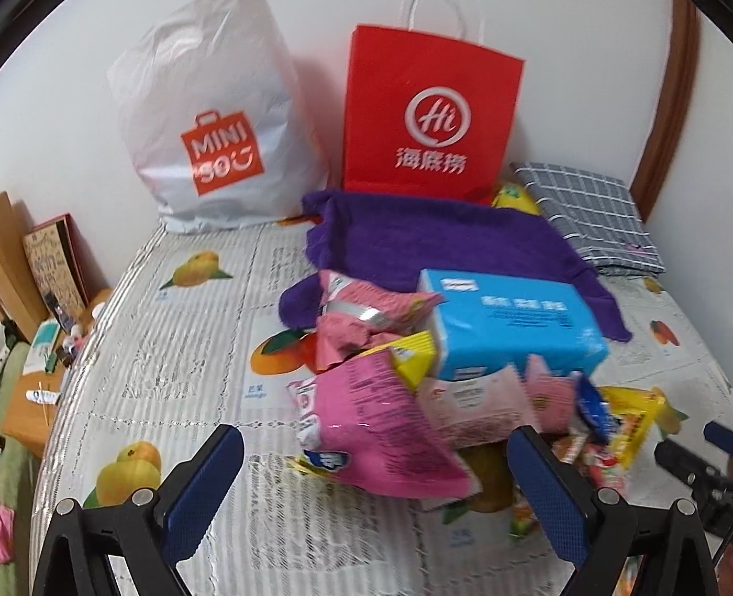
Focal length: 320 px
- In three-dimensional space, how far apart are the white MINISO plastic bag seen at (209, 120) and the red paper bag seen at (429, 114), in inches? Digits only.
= 10.5
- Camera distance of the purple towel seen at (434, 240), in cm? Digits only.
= 40.5
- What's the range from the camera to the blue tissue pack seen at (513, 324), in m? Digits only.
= 0.212
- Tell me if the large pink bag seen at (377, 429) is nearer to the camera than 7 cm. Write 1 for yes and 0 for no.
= 0
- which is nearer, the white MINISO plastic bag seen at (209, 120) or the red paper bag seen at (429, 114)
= white MINISO plastic bag
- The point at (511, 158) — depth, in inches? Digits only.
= 20.5
